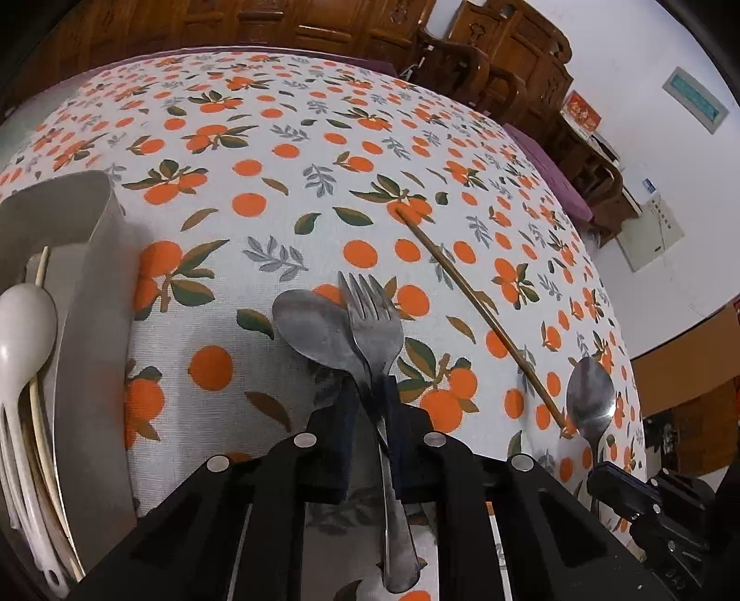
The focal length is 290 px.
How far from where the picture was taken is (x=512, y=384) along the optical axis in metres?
0.17

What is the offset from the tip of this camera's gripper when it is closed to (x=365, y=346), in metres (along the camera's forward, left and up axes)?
(0.000, 0.002, 0.020)

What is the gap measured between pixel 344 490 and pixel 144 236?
0.16 metres

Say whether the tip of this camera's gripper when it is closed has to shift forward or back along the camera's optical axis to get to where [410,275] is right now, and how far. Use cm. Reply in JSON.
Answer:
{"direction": "forward", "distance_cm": 4.6}

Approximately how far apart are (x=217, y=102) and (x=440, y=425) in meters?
0.34

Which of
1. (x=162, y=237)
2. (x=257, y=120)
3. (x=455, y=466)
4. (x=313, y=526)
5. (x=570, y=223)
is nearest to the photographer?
(x=455, y=466)

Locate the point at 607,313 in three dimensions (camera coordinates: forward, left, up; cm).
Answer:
(28.9, -32.5, 0.2)

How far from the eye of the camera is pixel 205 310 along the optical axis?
122mm

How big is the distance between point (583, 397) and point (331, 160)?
23.8 centimetres

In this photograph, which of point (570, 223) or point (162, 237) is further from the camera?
point (570, 223)

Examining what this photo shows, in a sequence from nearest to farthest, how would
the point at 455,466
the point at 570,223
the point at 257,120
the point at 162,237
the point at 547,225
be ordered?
the point at 455,466, the point at 162,237, the point at 257,120, the point at 547,225, the point at 570,223

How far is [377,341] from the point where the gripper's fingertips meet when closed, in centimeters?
2.3

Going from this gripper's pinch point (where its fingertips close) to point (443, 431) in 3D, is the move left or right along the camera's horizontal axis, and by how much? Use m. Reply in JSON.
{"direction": "right", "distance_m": 0.039}

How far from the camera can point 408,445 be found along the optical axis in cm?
7.9

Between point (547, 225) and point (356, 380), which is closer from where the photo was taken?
point (356, 380)

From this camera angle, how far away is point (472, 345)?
0.561 ft

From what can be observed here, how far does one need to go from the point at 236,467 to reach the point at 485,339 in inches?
6.39

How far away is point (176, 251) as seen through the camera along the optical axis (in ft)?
0.42

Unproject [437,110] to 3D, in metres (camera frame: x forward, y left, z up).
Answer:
(0.362, -0.109, 0.329)

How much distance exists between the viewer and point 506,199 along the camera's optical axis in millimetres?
287

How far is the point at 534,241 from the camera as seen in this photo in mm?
269

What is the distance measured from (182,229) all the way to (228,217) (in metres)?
0.03

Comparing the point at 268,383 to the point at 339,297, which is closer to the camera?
the point at 268,383

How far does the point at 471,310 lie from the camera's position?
0.601 ft

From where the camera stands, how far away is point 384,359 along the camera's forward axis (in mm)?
130

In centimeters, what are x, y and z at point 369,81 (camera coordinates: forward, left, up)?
(33.7, 0.0, 36.8)

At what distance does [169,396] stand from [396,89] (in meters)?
0.49
